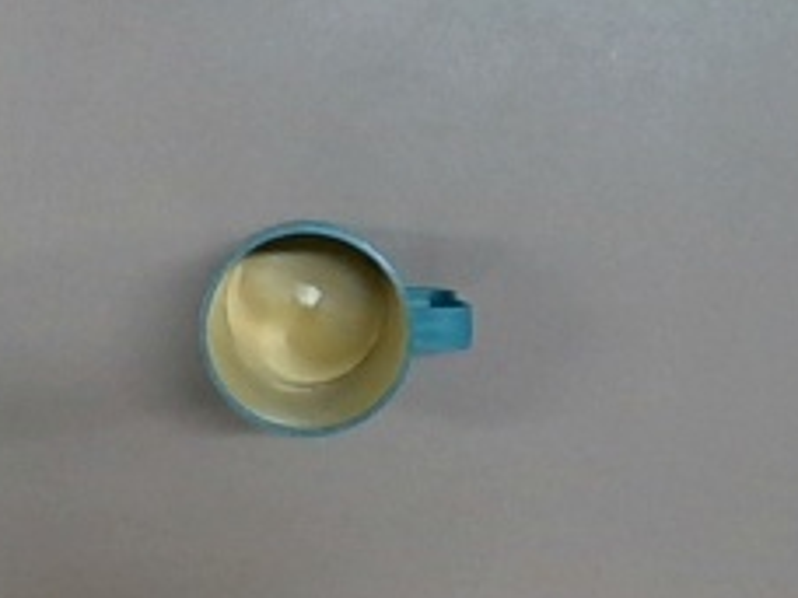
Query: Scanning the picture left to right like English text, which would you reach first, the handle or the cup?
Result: The cup
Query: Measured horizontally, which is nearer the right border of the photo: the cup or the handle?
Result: The handle
